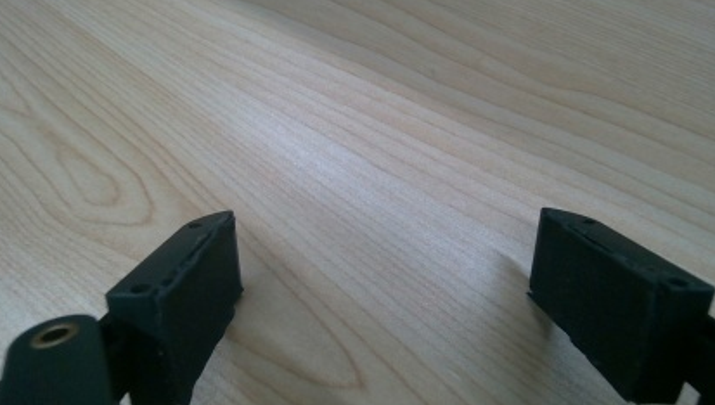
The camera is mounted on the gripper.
Work out how far the spot at (52,217) is from the camera's viewpoint. Round it.
Approx. 11 cm.
Who's farther from the camera here, the spot at (691,64) or the spot at (122,248)?
The spot at (691,64).
Is the spot at (362,42) set back farther from the camera than the spot at (393,224)? True or false?
True.
The spot at (411,108) to the spot at (689,224), how far? Round it.
Approx. 9 cm.
What is the distance between the camera and the spot at (411,108)? Round it.
Approx. 13 cm.
does the camera sit more than 5.6 cm from the spot at (689,224)
True or false?
True.
Straight-line distance, the spot at (52,217) to the spot at (362,42)? Round it.
Approx. 12 cm.
